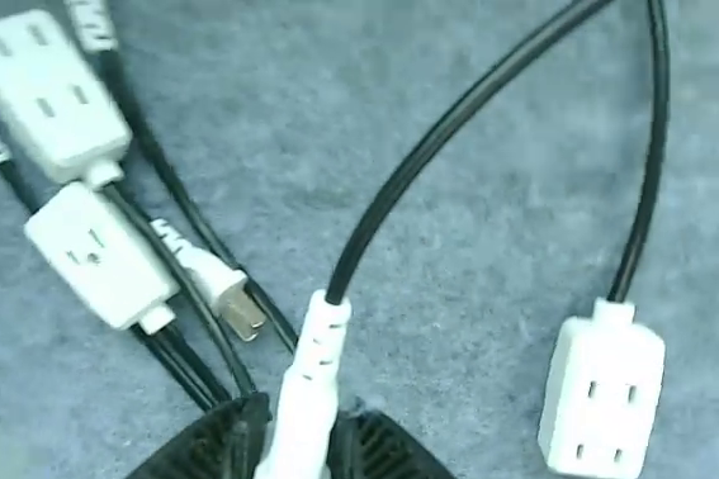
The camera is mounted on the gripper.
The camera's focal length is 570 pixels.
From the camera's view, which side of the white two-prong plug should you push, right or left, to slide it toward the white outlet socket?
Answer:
left
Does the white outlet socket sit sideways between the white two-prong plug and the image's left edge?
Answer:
no
